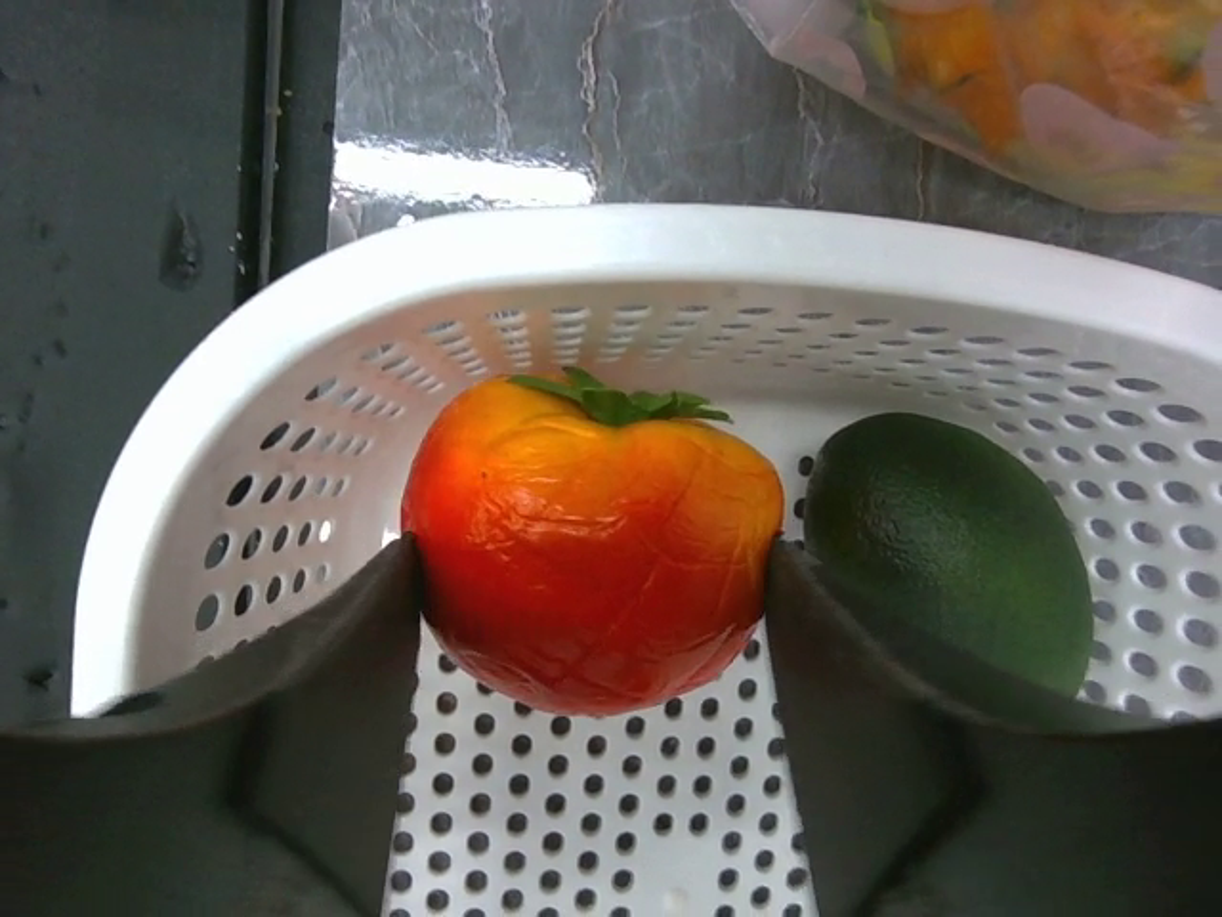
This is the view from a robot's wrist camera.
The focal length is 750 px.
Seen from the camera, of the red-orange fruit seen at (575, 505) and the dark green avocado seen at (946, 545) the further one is the dark green avocado.
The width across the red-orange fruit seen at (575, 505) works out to 0.069 m.
